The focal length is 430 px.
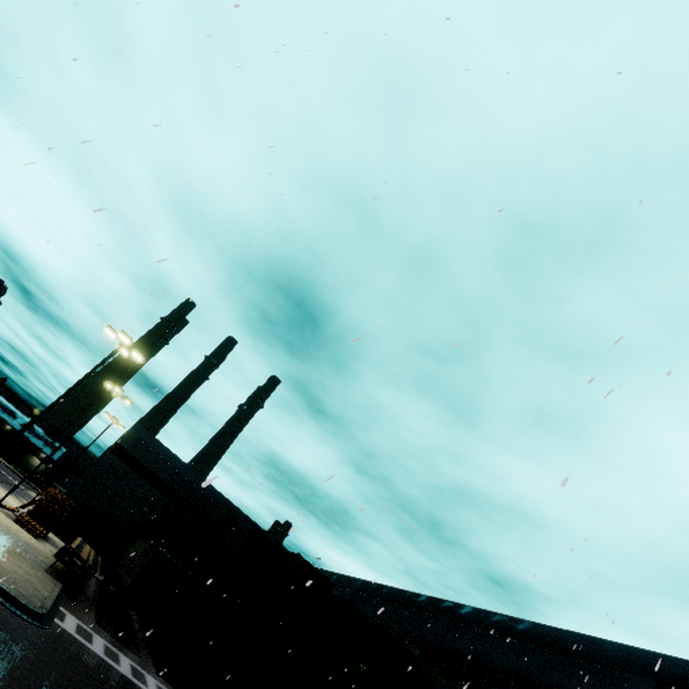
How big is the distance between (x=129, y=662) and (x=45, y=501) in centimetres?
1603

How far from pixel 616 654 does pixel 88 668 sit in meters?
19.5

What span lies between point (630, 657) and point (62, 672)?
1982 centimetres

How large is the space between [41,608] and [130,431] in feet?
90.2

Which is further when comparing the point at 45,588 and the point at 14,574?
the point at 45,588

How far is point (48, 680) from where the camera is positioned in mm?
10624

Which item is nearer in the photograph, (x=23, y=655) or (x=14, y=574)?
(x=23, y=655)

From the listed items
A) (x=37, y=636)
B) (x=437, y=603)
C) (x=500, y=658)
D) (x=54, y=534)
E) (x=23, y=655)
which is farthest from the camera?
(x=54, y=534)

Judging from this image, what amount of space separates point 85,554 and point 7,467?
221 ft

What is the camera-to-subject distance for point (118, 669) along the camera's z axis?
15.8 metres

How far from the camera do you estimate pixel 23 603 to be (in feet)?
44.0

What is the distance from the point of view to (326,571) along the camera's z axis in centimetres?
3937

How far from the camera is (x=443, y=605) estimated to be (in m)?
26.1

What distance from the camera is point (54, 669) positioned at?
11.5 m

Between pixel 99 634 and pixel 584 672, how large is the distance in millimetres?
20573

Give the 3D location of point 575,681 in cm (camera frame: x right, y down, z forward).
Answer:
(933, 1375, 1815)

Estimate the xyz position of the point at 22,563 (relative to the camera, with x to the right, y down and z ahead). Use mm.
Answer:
(-14149, 9608, 18073)

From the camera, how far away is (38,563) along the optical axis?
67.2 ft

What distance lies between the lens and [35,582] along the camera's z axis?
55.3 ft

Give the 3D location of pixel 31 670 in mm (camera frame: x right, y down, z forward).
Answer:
(-7915, 8231, 10414)

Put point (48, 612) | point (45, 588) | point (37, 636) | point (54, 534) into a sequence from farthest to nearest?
point (54, 534) > point (45, 588) > point (48, 612) > point (37, 636)

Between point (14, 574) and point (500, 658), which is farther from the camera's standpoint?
point (500, 658)

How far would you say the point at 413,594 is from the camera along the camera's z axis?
28.7m
